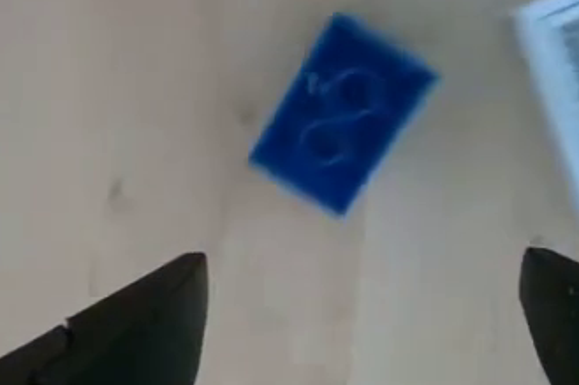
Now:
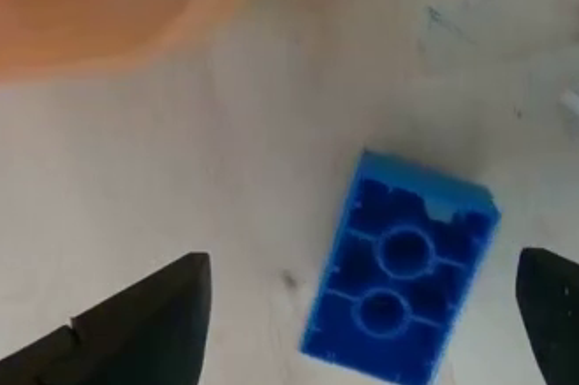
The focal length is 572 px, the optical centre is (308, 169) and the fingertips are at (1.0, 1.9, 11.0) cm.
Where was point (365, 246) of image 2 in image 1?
[321, 85]
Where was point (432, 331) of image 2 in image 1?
[358, 166]
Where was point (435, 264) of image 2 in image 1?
[375, 108]
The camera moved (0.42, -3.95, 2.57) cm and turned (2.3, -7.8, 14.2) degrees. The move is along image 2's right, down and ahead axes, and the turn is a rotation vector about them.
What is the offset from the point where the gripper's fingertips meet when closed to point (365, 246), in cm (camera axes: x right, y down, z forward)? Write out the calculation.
Same point in image 1: (321, 85)
Lens distortion: small
With the camera's turn undone = (321, 85) rotated by (-2.3, 7.8, -14.2) degrees = (380, 97)
Parallax in y = 97 - 246 = -149 px
Pixels from centre = 97 - 169 = -72 px
Depth = (focal length · move down - pixels from centre · move ahead) / parallax = (572 · (-3.95) - (-72) · 2.57) / (-149) = (-2259.4 - (-185.04)) / (-149) = -2074.36 / (-149) = 13.9 cm
Right of the camera = (x - centre x) · depth / focal length = (365 - 308) · 13.9 / 572 = 1.4 cm
Down from the camera = (y - centre y) · depth / focal length = (246 - 169) · 13.9 / 572 = 1.9 cm
Offset = (right, down, depth) - fingertips = (1.4, 1.9, 13.9) - (1.0, 1.9, 11.0) = (0.4, 0.0, 2.9) cm
Between the fingers? no
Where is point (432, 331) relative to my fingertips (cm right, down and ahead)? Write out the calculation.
Same point in image 1: (358, 166)
Lens distortion: small
With the camera's turn undone = (358, 166) rotated by (-2.3, 7.8, -14.2) degrees = (438, 167)
Parallax in y = 167 - 331 = -164 px
Pixels from centre = 167 - 169 = -2 px
Depth = (focal length · move down - pixels from centre · move ahead) / parallax = (572 · (-3.95) - (-2) · 2.57) / (-164) = (-2259.4 - (-5.14)) / (-164) = -2254.26 / (-164) = 13.7 cm
Right of the camera = (x - centre x) · depth / focal length = (432 - 308) · 13.7 / 572 = 3.0 cm
Down from the camera = (y - centre y) · depth / focal length = (331 - 169) · 13.7 / 572 = 3.9 cm
Offset = (right, down, depth) - fingertips = (3.0, 3.9, 13.7) - (1.0, 1.9, 11.0) = (2.0, 2.0, 2.7) cm
Between the fingers? no
